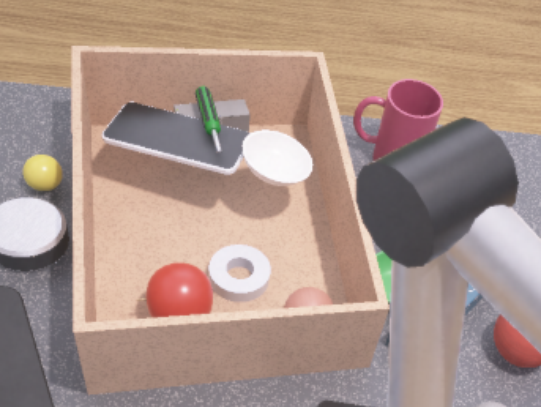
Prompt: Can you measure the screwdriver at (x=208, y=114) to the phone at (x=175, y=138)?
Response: 48mm

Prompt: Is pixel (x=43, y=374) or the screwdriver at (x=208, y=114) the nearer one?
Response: pixel (x=43, y=374)

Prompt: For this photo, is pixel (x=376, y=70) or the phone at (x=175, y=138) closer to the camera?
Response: the phone at (x=175, y=138)

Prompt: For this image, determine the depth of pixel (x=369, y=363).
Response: 886mm

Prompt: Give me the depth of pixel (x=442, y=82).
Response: 2342mm

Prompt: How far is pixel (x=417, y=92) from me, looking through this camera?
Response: 1068mm

